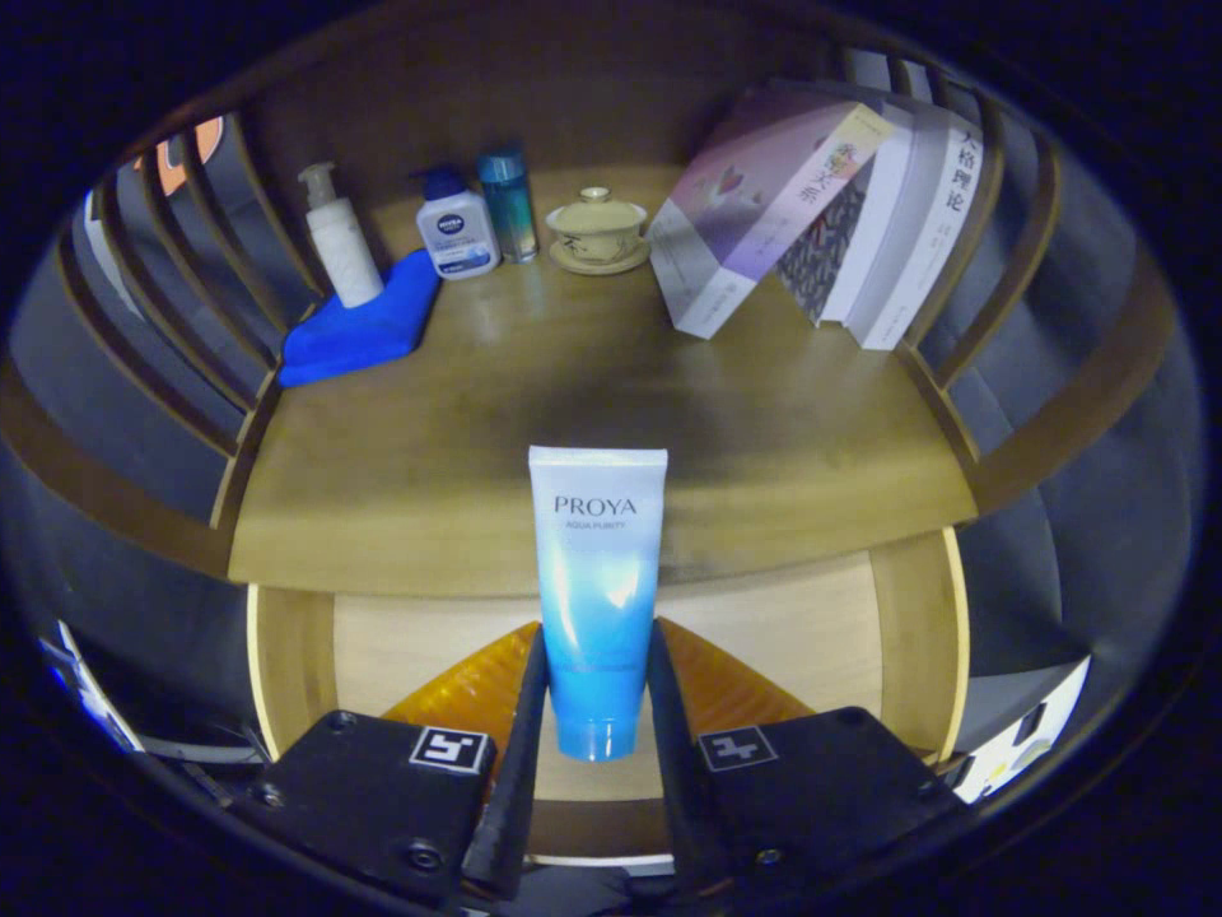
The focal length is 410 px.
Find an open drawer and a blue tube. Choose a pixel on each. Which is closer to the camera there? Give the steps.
Open drawer: pixel (796, 638), depth ≈ 26.3 cm
Blue tube: pixel (600, 575), depth ≈ 11.7 cm
Compare the depths: 11.7 < 26.3
Closer to the camera: blue tube
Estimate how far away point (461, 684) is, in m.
0.091
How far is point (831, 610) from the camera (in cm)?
27.0
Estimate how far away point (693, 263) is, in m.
0.239
